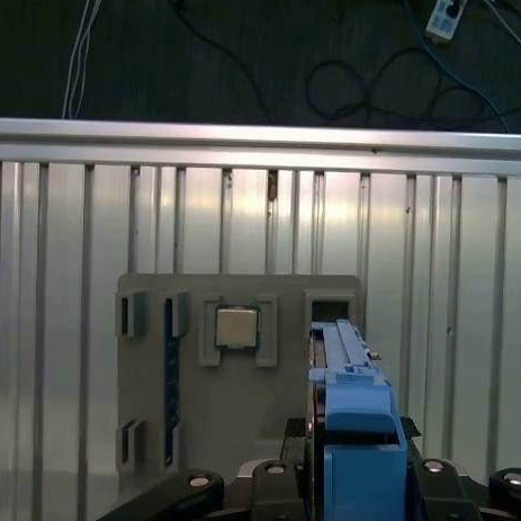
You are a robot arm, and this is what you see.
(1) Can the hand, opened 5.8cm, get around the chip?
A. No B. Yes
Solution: B. Yes
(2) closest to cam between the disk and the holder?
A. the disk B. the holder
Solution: A. the disk
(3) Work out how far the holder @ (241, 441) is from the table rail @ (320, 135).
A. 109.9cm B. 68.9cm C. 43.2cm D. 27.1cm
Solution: D. 27.1cm
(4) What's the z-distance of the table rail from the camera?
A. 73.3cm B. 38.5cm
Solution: B. 38.5cm
